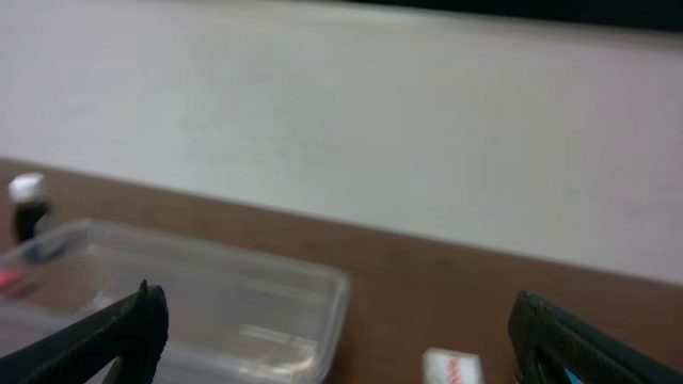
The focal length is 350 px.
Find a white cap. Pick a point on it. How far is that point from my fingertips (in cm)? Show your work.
Where the fingertips would meet: pixel (337, 317), depth ≈ 9.5 cm
White cap: pixel (27, 186), depth ≈ 42.1 cm
Forward = object depth - fingertip depth = 42.1 - 9.5 = 32.6 cm
Right of the fingertips ≈ -38.2 cm
Down from the fingertips ≈ -4.0 cm
Straight-line distance = √(forward² + right² + down²) = √(32.6² + (-38.2)² + (-4.0)²) = 50.4 cm
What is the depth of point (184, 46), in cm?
58.3
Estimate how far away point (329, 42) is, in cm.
53.9
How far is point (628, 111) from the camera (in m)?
0.51
